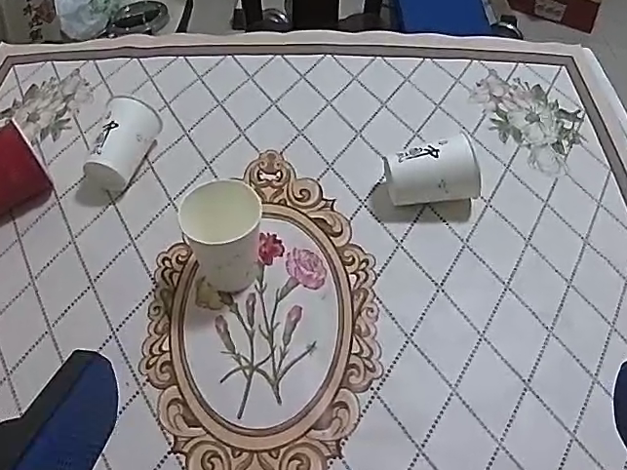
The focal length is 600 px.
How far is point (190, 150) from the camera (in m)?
0.677
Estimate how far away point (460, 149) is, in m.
0.605
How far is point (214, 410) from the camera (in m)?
0.472
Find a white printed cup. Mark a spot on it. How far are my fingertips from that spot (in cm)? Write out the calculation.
Where the fingertips would meet: pixel (368, 349), depth ~ 12.9 cm
White printed cup: pixel (219, 215), depth ~ 51.2 cm
Ahead = object depth - fingertip depth = 51.2 - 12.9 = 38.3 cm
Right of the fingertips ~ -12.6 cm
Down from the fingertips ~ -0.9 cm
Straight-line distance = sqrt(ahead**2 + right**2 + down**2) = sqrt(38.3**2 + (-12.6)**2 + (-0.9)**2) = 40.3 cm
